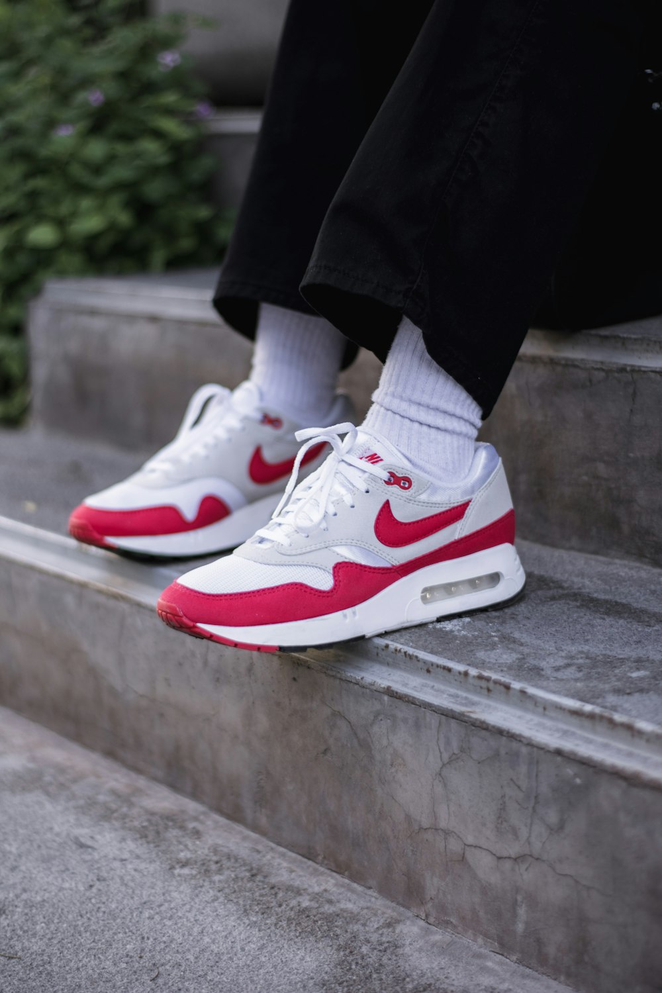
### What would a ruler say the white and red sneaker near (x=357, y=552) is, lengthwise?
about 25.7 cm

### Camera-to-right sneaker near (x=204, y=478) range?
about 126.2 cm

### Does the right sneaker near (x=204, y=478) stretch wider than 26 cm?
nope

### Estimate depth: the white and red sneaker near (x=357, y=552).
about 108.7 cm

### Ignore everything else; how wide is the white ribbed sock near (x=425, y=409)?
about 7.3 cm

